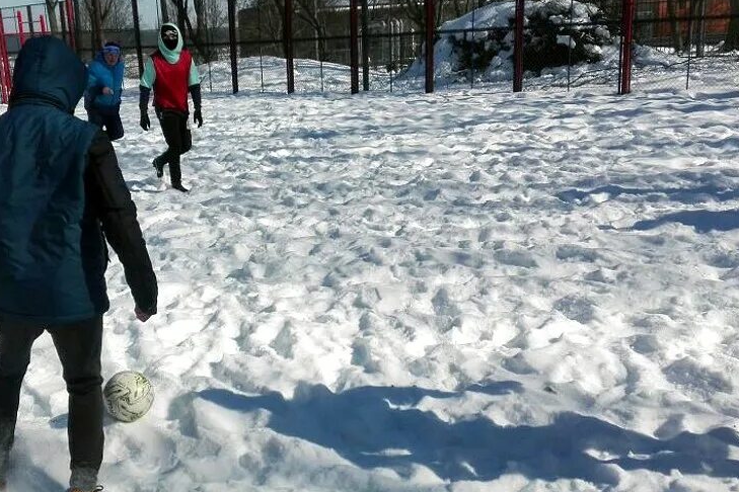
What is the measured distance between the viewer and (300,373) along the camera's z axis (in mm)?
3889

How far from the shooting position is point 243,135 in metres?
12.1

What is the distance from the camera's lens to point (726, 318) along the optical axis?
14.0ft

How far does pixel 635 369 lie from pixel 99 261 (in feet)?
8.31

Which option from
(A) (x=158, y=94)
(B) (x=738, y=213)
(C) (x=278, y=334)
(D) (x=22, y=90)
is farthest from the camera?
(A) (x=158, y=94)

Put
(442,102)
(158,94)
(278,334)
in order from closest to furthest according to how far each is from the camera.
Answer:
(278,334) → (158,94) → (442,102)

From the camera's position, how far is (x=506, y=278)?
5.11m

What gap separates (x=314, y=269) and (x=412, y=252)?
30.0 inches

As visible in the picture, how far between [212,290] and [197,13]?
68.9 ft

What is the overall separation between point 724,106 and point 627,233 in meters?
6.59

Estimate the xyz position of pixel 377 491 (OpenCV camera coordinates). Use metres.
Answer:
(0.03, 0.93, 2.89)

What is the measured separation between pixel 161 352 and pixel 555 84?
14.8m

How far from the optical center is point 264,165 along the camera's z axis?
9598mm

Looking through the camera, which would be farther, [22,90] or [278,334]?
[278,334]

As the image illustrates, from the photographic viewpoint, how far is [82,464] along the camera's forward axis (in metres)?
2.76

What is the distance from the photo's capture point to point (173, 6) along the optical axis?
25723 mm

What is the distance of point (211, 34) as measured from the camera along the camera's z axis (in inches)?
987

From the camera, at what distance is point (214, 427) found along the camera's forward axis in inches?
134

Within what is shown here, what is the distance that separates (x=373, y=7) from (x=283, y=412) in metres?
21.1

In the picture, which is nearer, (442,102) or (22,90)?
(22,90)

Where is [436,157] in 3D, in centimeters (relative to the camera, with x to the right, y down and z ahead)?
(81, -108, 934)

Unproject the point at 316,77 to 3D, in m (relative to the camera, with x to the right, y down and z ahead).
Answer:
(-1.48, -4.75, 21.76)

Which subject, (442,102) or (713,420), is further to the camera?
(442,102)
